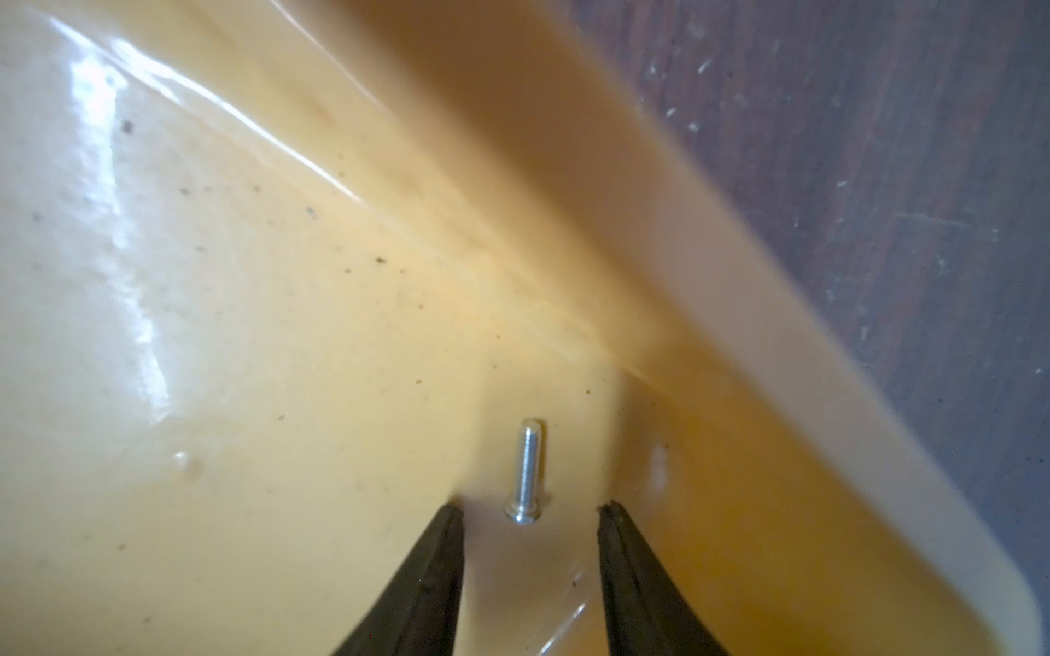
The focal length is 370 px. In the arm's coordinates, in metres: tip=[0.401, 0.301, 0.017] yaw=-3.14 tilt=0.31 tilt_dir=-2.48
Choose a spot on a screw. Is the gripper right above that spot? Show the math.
Screw: pixel (523, 504)
Where the gripper would land: (522, 520)
Error right in the image ≈ 0.000 m
Error up in the image ≈ 0.004 m
Image right, in the arm's axes = (cos(yaw), sin(yaw)) = (cos(-3.14), sin(-3.14)) = (-1.000, -0.002)
Image up, in the arm's axes = (-sin(yaw), cos(yaw)) = (0.002, -1.000)
Move = error right × image right + error up × image up = 0.000 × (-1.000, -0.002) + 0.004 × (0.002, -1.000) = (0.000, -0.004) m
Target = tip + move = (0.401, 0.301) + (0.000, -0.004) = (0.401, 0.297) m
Length of the move = √(0.000² + (-0.004)²) = 0.004 m
Lined up (within 0.02 m)? 0.004 < 0.02, so yes
